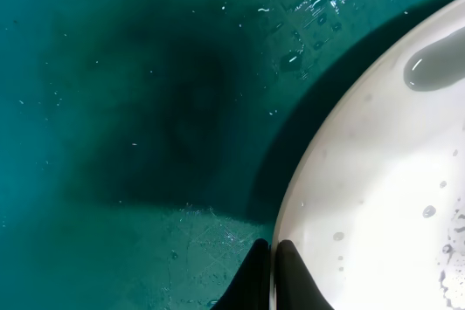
Operator: Relative to the turquoise tray seen at (123, 127), is the camera's pointing error a leftward one?
(A) yes
(B) no
Robot: B
Operator: If the photo were rotated 360 degrees, which side would the white plate seen at (412, 188) end up on, left or right?
(A) right
(B) left
Robot: A
